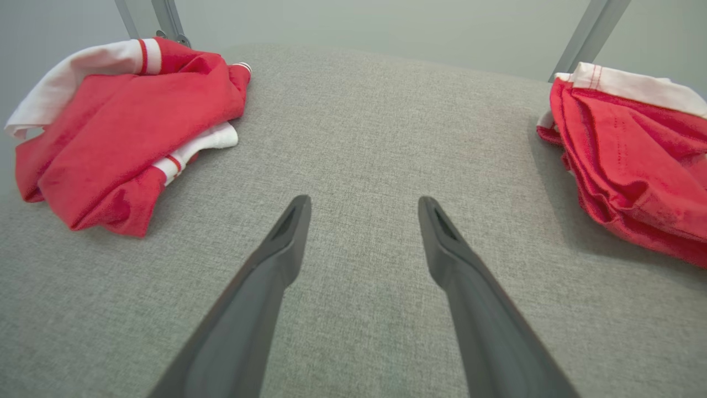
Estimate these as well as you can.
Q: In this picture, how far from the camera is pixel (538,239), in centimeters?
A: 16.3 cm
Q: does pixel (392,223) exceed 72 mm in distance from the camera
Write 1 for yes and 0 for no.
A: 1
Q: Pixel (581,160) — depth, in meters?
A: 0.165 m
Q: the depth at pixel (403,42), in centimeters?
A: 63.3 cm
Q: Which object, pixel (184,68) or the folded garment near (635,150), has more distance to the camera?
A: pixel (184,68)
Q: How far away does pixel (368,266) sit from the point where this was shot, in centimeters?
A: 14.9 cm
